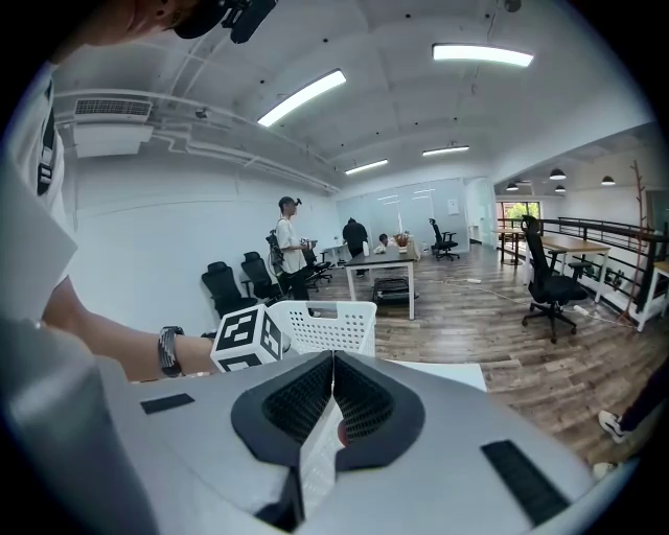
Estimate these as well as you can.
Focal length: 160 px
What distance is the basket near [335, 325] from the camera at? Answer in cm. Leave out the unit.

37.1

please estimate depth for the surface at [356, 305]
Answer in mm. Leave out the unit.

328

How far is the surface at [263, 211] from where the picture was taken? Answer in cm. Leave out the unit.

292.9

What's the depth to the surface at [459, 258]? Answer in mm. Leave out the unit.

3604

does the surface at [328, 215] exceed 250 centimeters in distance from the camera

yes

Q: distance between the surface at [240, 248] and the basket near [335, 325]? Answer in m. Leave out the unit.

2.723

